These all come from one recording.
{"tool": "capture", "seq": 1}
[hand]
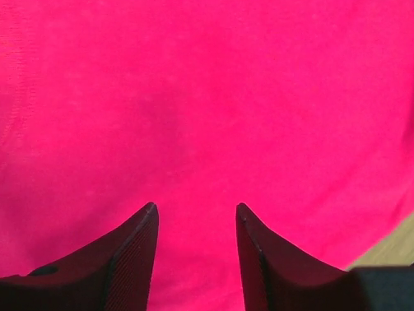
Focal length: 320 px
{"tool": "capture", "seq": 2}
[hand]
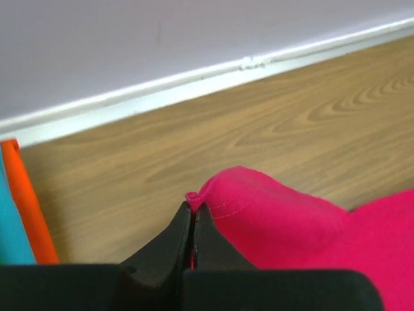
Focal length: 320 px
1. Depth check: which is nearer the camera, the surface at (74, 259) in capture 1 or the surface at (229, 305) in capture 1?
That's the surface at (74, 259) in capture 1.
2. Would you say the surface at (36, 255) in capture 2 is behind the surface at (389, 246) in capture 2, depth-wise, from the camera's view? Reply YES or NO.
NO
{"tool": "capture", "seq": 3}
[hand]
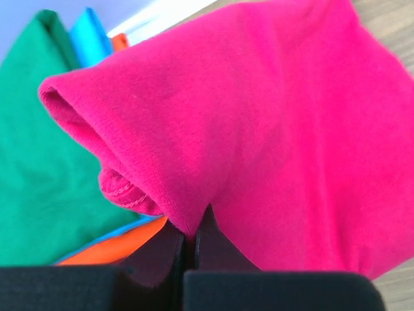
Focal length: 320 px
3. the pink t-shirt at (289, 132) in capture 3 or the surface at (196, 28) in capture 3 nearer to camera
Should be the surface at (196, 28) in capture 3.
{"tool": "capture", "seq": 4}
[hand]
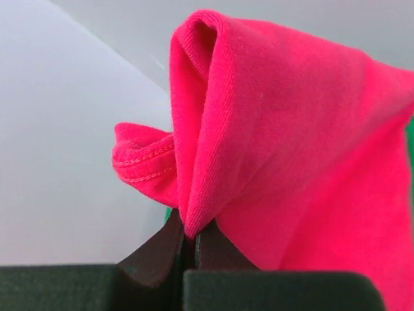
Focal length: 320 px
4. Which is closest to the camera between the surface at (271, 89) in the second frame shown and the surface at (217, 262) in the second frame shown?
the surface at (217, 262) in the second frame shown
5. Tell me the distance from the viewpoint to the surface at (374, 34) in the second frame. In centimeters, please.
Approximately 42.3 cm.
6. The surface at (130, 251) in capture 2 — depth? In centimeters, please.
That's 28.0 cm.
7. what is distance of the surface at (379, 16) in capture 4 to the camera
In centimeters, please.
Depth: 26.9 cm.
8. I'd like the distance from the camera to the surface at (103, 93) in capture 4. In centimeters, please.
42.1 cm or so.
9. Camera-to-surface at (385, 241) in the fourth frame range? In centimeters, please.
22.7 cm.
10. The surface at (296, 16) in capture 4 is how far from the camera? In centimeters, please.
Roughly 29.4 cm from the viewpoint.
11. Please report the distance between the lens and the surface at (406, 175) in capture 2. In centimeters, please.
Maybe 35.0 cm.
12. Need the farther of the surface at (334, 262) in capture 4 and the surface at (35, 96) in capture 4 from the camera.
That would be the surface at (35, 96) in capture 4.
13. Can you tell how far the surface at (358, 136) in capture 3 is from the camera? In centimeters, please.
The depth is 23.4 cm.
